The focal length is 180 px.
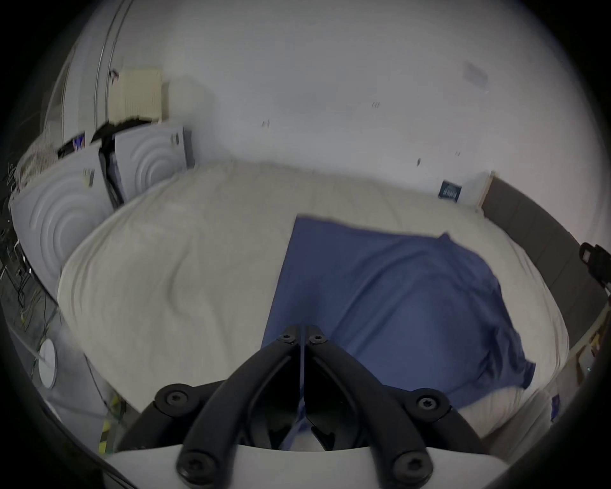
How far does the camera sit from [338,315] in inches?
10.73

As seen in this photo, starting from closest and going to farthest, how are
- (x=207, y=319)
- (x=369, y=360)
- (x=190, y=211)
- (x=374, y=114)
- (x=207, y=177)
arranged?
(x=369, y=360)
(x=207, y=319)
(x=190, y=211)
(x=207, y=177)
(x=374, y=114)

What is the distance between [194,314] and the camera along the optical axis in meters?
0.24

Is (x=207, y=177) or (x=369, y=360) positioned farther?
(x=207, y=177)

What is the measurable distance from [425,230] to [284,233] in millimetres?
463

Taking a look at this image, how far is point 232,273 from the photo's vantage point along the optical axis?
319 mm

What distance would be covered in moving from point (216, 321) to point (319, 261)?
0.732 feet

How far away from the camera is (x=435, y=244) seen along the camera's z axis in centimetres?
46.2

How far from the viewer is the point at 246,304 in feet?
0.89

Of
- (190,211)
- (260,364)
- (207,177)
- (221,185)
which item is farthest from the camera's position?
(207,177)

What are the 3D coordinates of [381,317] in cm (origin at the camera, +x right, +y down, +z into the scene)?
(12.6, 12.1, 27.1)

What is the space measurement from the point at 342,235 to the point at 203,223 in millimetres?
368

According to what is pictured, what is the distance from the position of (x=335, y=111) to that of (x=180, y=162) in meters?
1.08

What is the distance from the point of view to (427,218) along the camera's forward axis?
607 millimetres

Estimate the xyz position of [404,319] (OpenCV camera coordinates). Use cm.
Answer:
(17.2, 12.9, 26.9)

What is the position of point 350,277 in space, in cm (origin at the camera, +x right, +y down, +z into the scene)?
(8.6, 6.2, 33.8)

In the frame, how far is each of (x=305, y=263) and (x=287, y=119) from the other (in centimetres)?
98.3

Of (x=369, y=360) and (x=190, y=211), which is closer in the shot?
(x=369, y=360)

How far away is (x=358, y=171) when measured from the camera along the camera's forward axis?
1.04 meters

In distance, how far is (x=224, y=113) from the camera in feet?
3.04

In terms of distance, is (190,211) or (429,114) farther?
(429,114)

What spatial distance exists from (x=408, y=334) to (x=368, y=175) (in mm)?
1018

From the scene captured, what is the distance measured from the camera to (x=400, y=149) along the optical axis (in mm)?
907
